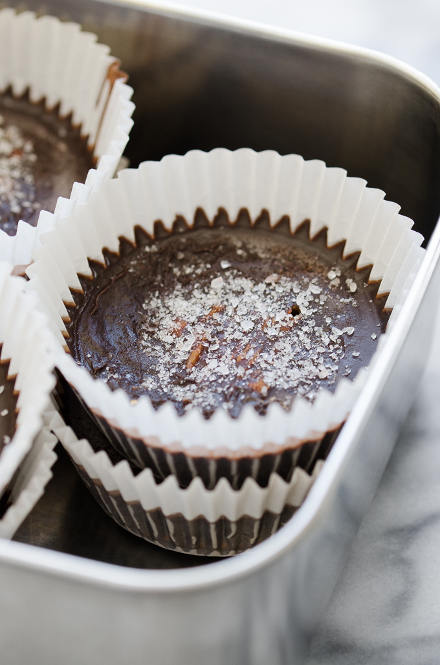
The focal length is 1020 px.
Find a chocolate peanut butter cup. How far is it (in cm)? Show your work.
Pixel: (197, 309)
Opposite edges: (62, 372), (418, 234)
Apparent size = √((418 - 62)² + (372 - 234)²) = 382 px
Physical size ≈ 6.6 cm
Distance = focal length × physical size / apparent size = 1020 × 6.6 / 382 = 17.6 cm
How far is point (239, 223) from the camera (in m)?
0.191
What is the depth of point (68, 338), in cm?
17.3
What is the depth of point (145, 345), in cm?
17.1
